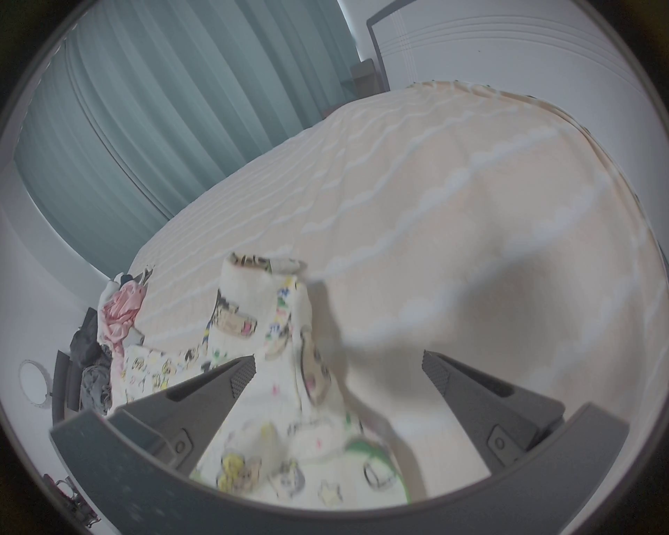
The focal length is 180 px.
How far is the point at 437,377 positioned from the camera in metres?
0.074

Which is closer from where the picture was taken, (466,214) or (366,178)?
(466,214)

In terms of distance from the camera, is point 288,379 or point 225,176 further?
point 225,176

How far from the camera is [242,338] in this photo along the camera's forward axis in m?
0.154

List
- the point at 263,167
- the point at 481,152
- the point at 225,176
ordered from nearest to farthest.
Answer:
the point at 481,152
the point at 263,167
the point at 225,176

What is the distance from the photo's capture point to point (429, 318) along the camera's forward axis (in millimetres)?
116

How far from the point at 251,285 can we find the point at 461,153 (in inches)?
8.82

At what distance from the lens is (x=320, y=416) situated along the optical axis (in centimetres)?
9.2

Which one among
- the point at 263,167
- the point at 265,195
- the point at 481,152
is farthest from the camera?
the point at 263,167

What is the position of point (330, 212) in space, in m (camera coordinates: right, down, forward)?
(-0.004, -0.074, 0.237)

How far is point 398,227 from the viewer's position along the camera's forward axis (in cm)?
16.1

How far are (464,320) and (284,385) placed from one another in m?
0.135

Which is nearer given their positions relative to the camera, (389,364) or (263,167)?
(389,364)

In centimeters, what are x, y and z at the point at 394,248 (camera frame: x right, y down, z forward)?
(5.4, -1.7, 15.8)

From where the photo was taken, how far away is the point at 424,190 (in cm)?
14.5

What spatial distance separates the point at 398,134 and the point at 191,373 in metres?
0.412

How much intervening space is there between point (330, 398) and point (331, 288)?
0.099 m

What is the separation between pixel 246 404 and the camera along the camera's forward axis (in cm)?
12.6

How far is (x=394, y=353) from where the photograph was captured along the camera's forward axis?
122 millimetres

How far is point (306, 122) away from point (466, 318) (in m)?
1.373

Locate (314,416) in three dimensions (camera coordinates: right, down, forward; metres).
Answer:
(-0.012, 0.092, 0.092)

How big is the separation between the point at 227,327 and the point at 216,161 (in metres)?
1.313

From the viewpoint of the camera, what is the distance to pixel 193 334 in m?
0.231
